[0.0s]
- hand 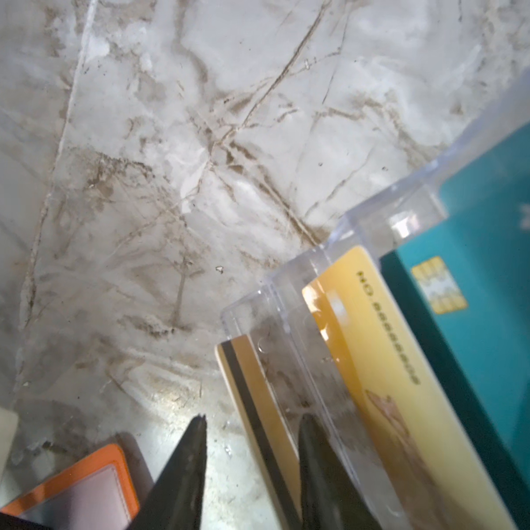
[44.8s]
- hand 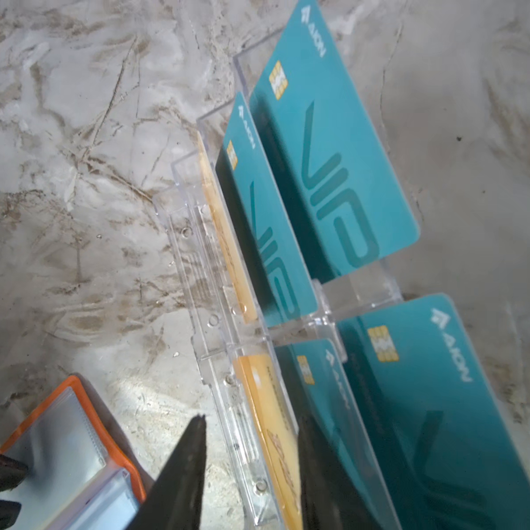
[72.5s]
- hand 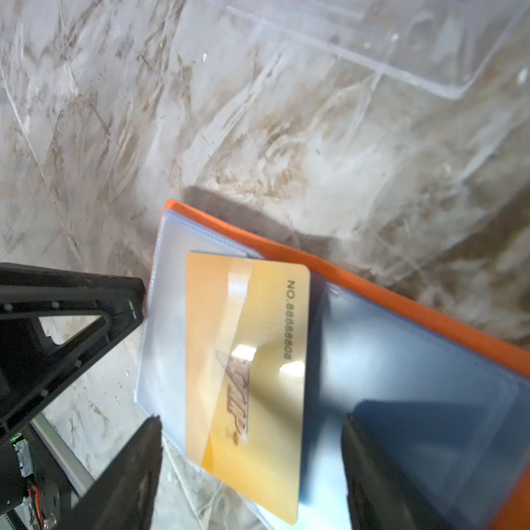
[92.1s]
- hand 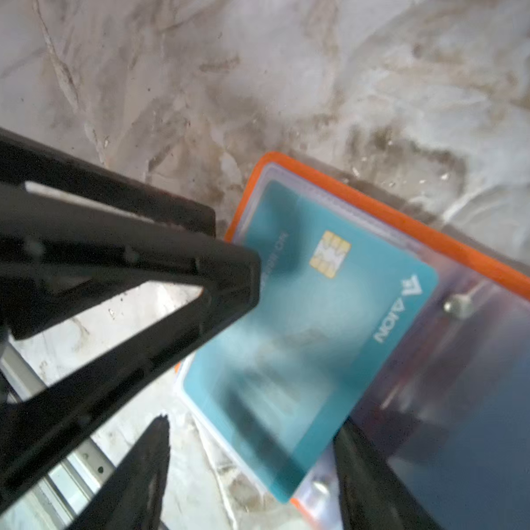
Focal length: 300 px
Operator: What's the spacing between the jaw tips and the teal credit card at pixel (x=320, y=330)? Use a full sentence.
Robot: Measured from the fingertips, the teal credit card at pixel (x=320, y=330) is 3.9 cm away.
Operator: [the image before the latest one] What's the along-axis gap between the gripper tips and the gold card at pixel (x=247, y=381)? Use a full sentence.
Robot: Only counting the approach direction, the gold card at pixel (x=247, y=381) is forward of the fingertip plane by 1.7 cm.
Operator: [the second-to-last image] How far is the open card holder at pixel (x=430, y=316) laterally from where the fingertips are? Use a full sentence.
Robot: The arm's lateral step to align the jaws with the open card holder at pixel (x=430, y=316) is 5.1 cm right.
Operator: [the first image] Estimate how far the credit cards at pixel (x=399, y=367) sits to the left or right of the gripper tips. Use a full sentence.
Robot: Laterally, the credit cards at pixel (x=399, y=367) lie away from the gripper tips by 3.4 cm right.
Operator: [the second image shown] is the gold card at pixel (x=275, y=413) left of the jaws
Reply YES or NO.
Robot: NO.
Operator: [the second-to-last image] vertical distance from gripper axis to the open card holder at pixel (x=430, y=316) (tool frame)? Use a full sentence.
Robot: In the end effector frame, the vertical misalignment between the approach axis and the open card holder at pixel (x=430, y=316) is 3.7 cm up.
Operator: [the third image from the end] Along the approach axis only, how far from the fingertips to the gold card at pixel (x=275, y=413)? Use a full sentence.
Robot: Moving straight along its axis, the tool tip reaches the level of the gold card at pixel (x=275, y=413) after 2.1 cm.
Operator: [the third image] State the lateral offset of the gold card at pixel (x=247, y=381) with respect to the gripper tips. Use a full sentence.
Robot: The sideways correction needed to align the end effector with the gold card at pixel (x=247, y=381) is 0.1 cm left.
